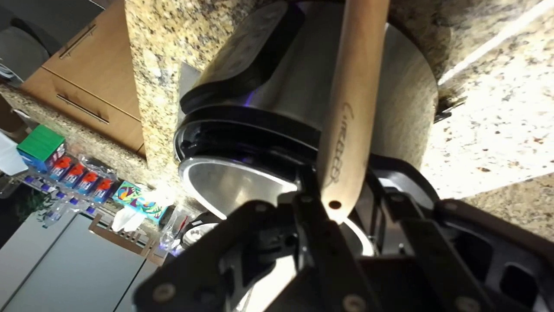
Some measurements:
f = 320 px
Prompt: How far is the spot at (60, 258) located from the spot at (56, 242)? [centimetres] No need to be exact.
Response: 23

Prompt: What distance separates the spot at (413, 61) from the spot at (201, 35)? [centimetres] No need to be exact.
Response: 30

Prompt: Give me the depth of the spot at (60, 258). [centimetres] No need to be exact.
Response: 448

Prompt: Please estimate how far the spot at (283, 55) lies from the spot at (213, 274). [centimetres] No need to be exact.
Response: 20

Prompt: Less than 90 cm between the lens and the spot at (201, 35)?
Response: yes

